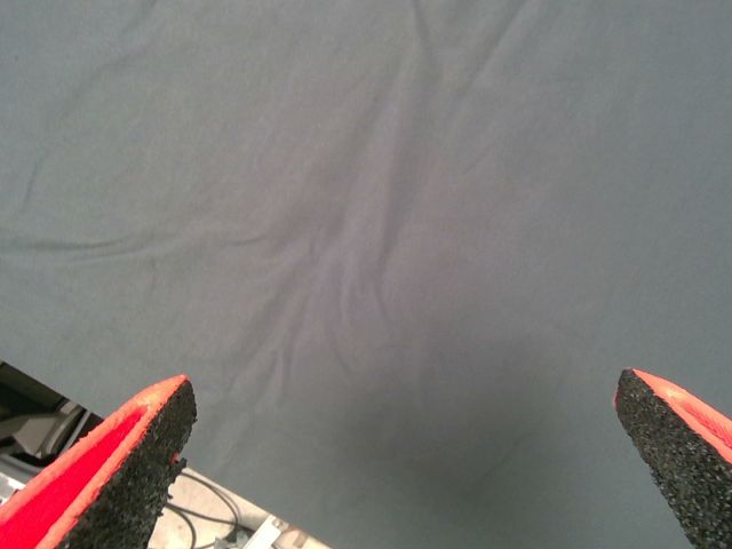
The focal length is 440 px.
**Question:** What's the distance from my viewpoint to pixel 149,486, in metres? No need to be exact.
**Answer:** 0.08

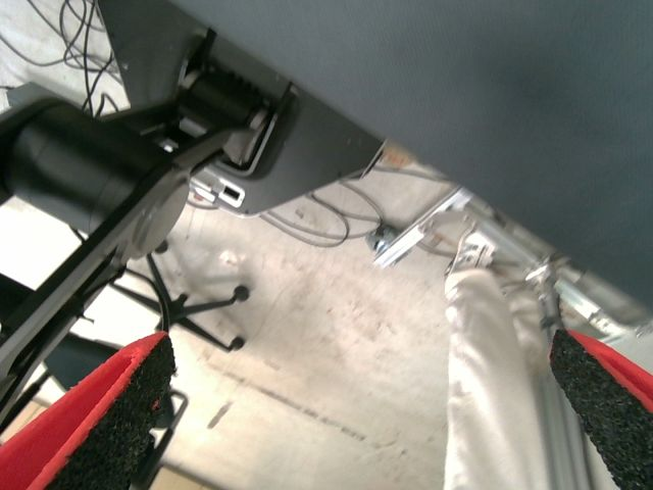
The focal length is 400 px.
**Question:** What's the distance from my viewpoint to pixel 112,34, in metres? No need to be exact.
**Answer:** 0.77

